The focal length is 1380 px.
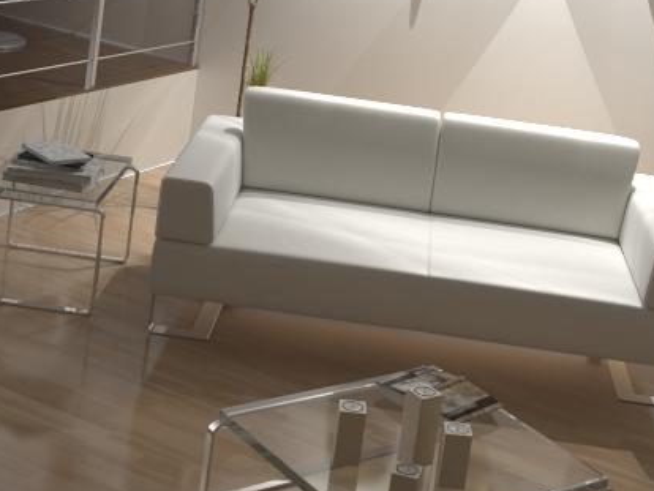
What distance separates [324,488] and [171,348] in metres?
1.37

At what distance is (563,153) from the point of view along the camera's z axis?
16.6 ft

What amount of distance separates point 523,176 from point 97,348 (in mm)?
1594

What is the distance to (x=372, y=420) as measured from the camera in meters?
3.85

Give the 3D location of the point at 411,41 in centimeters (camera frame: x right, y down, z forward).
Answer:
(37, -88, 608)

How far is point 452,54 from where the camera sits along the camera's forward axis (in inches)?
236

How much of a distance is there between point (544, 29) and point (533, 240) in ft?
3.97

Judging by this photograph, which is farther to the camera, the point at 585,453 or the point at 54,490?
the point at 585,453

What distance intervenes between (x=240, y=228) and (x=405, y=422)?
1280mm

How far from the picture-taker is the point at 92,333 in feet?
15.7

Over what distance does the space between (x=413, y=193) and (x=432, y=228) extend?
0.20 metres

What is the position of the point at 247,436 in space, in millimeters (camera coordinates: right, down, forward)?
(-197, 463, 3714)

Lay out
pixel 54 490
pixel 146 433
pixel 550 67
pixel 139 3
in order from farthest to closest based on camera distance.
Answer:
pixel 139 3 → pixel 550 67 → pixel 146 433 → pixel 54 490

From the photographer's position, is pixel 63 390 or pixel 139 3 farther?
pixel 139 3

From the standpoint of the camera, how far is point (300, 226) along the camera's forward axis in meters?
4.78

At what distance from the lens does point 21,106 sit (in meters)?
5.64

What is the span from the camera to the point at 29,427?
4.14 m

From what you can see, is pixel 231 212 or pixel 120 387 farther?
pixel 231 212

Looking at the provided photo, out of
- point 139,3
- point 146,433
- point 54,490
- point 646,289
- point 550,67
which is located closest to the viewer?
point 54,490

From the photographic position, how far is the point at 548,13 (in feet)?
18.8

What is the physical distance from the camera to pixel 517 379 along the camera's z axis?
484 centimetres

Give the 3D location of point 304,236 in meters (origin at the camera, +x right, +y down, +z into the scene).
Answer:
(-0.07, -0.04, 4.71)

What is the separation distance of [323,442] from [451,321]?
1000 millimetres
